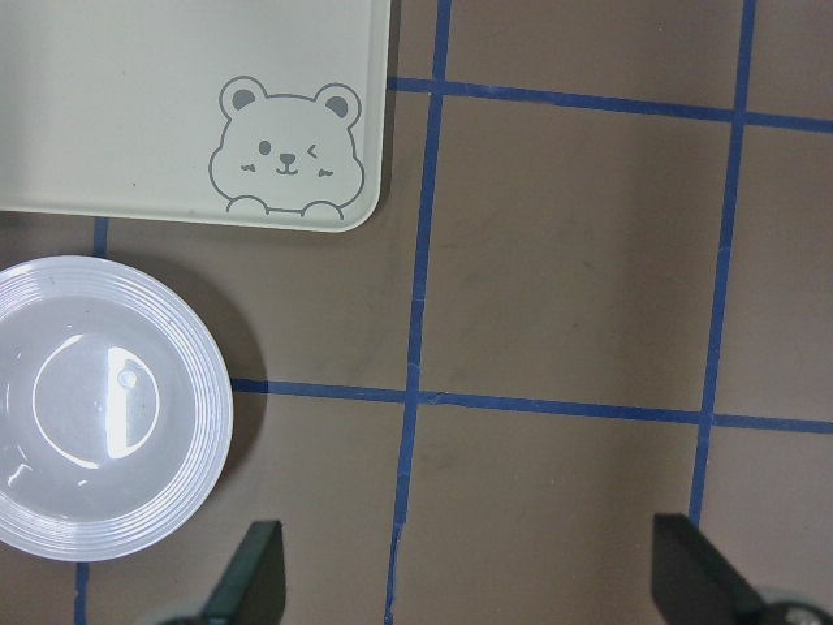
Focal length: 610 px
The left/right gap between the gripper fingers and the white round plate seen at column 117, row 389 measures 242 mm left.
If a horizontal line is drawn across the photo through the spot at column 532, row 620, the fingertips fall above it.
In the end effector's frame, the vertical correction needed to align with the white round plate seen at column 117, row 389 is 34 mm down.
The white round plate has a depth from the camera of 460 mm.
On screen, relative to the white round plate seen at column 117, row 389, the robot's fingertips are lower.
